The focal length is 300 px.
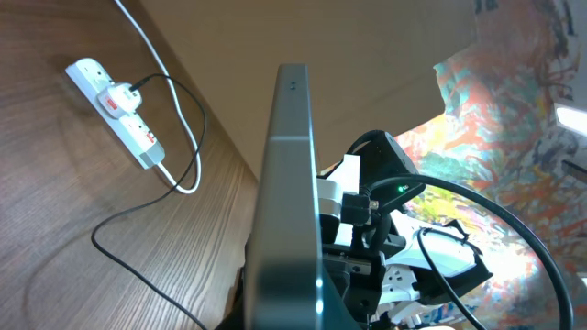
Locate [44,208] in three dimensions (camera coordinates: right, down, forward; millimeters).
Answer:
(-300, 51, 354)

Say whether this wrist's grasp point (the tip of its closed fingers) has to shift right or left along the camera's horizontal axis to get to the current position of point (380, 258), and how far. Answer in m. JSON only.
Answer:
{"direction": "right", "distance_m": 0.062}

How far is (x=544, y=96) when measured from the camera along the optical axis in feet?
7.388

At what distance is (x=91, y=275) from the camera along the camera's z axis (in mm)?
370

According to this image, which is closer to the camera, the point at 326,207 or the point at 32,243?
the point at 326,207

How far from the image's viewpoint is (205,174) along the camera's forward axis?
73.0 cm

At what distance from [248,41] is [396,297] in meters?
0.731

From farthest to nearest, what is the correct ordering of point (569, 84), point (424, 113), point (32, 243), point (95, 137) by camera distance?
point (569, 84) → point (424, 113) → point (95, 137) → point (32, 243)

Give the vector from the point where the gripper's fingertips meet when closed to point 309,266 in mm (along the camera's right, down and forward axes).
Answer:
(4, -15, -39)

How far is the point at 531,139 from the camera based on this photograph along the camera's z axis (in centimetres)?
239.7

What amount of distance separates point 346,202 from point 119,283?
0.381 metres

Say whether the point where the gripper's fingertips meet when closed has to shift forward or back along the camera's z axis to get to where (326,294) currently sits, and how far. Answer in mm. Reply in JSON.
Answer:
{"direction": "back", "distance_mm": 29}

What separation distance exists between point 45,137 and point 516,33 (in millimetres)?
2712

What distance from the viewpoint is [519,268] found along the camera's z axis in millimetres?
2987

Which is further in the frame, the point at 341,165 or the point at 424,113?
the point at 424,113

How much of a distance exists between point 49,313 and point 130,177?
234mm

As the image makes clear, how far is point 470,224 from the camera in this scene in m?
2.789

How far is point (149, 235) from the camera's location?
0.485 m

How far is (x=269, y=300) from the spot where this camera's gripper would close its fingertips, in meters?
0.044

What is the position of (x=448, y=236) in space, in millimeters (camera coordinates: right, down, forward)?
(218, 101, 418)

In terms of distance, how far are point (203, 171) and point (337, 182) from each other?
604 mm

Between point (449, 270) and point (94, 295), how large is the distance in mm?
477

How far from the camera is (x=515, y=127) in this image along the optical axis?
2362 millimetres

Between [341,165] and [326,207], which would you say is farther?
[341,165]

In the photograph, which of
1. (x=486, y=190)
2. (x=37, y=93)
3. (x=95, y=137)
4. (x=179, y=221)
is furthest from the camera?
(x=486, y=190)

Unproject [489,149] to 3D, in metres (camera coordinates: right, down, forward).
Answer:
(1.620, -0.133, 2.449)

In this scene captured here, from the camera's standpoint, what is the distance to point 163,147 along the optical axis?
24.40 inches
